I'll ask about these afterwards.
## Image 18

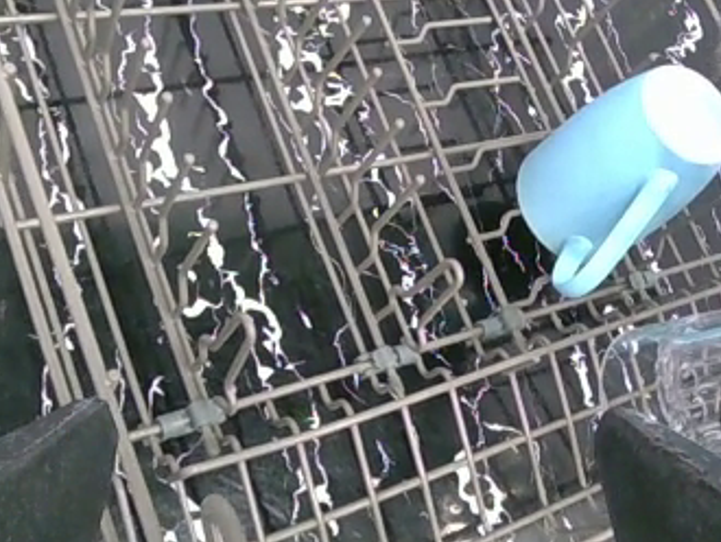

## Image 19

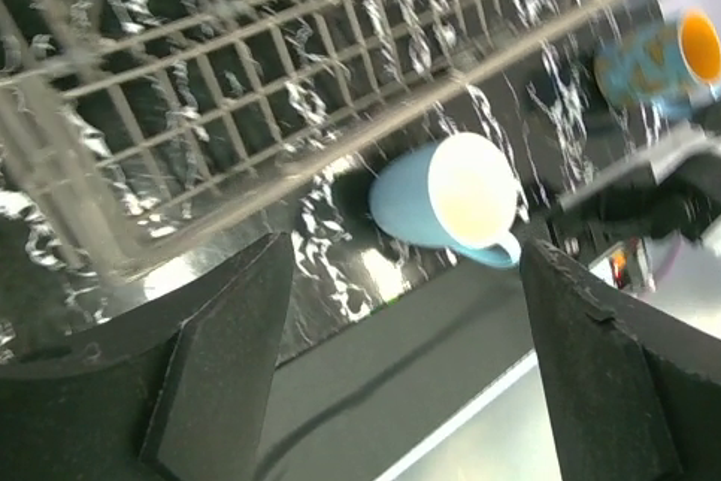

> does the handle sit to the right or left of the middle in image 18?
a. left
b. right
b.
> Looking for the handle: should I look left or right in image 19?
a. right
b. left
a.
